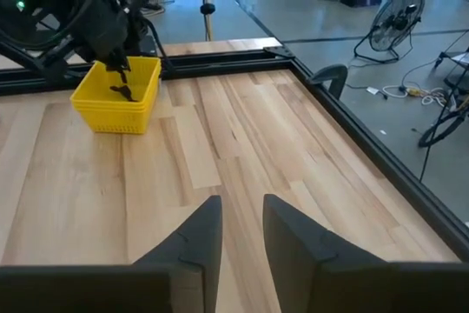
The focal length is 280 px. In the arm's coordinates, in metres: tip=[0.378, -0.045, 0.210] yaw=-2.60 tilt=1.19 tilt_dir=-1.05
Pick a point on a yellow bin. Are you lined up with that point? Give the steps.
Yellow bin: at (112, 114)
Going straight down, the gripper lands: below the image
Gap right in the image ≈ -0.168 m
Gap up in the image ≈ 0.299 m
Image right, in the arm's axes = (cos(yaw), sin(yaw)) = (cos(-2.60), sin(-2.60)) = (-0.857, -0.516)
Image up, in the arm's axes = (-sin(yaw), cos(yaw)) = (0.516, -0.857)
Move = gap right × image right + gap up × image up = -0.168 × (-0.857, -0.516) + 0.299 × (0.516, -0.857) = (0.298, -0.170) m
Target = tip + move = (0.378, -0.045) + (0.298, -0.170) = (0.676, -0.215) m
Length of the move = √(0.298² + (-0.170)²) = 0.343 m
Lined up (within 0.02 m)? 0.343 ≥ 0.02, so no
